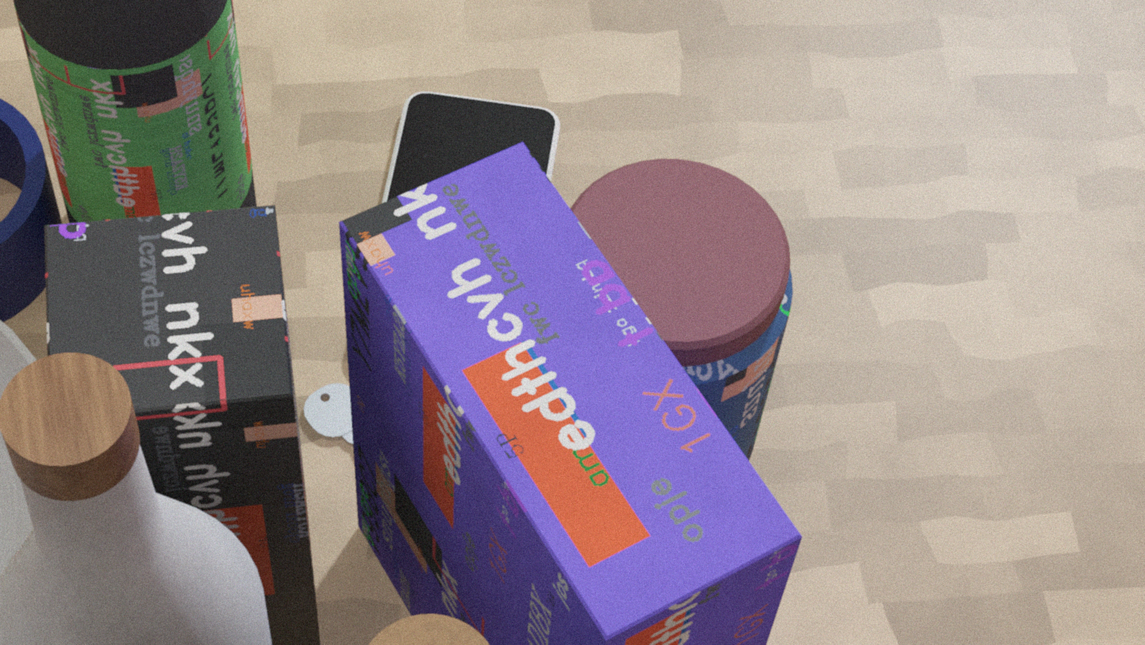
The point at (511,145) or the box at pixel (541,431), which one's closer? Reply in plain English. Pretty sure it's the box at pixel (541,431).
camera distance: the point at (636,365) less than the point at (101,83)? Yep.
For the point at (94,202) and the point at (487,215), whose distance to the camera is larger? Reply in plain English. The point at (94,202), I'd say.
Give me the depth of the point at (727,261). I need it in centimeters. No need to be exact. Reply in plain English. That's 72 centimeters.
